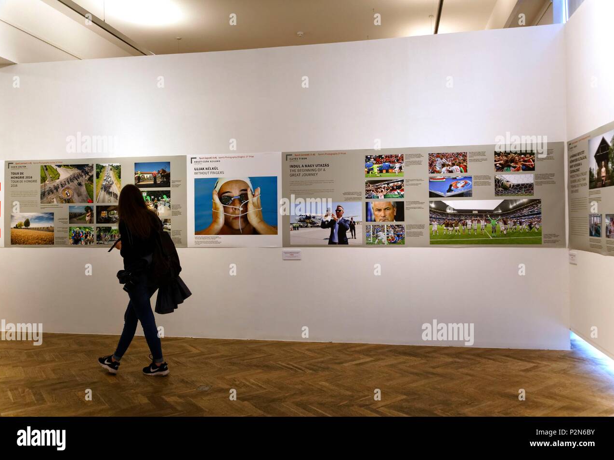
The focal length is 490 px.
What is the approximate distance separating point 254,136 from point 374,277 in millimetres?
2245

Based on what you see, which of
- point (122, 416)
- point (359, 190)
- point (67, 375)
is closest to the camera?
point (122, 416)

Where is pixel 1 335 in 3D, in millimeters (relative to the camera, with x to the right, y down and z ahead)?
(-3911, 1348, 6268)

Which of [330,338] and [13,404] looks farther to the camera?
[330,338]

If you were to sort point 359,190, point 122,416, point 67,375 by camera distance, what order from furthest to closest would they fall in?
point 359,190 > point 67,375 > point 122,416

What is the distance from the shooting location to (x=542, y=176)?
5.41 meters

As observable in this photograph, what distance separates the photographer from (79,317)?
6356 mm

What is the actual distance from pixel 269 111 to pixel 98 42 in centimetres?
416

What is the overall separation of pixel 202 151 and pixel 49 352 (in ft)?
9.45

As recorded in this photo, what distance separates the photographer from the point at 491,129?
5.51 m

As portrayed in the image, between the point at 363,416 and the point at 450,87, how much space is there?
12.6ft

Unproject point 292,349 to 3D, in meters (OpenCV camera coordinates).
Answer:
(-0.16, 1.33, 5.45)

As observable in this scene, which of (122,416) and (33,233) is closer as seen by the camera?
(122,416)

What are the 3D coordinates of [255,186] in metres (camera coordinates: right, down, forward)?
(-0.63, -0.53, 6.00)

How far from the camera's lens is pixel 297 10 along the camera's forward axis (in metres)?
7.51

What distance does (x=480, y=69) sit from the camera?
5.52 m

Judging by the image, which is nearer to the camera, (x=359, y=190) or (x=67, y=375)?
(x=67, y=375)

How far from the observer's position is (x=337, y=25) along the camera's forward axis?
8126 millimetres

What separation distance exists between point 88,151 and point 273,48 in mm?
2737

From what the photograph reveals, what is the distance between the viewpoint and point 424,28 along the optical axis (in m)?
8.45

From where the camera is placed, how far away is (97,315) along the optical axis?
20.7 ft

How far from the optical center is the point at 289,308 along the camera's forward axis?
591cm

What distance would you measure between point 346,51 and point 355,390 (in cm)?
385
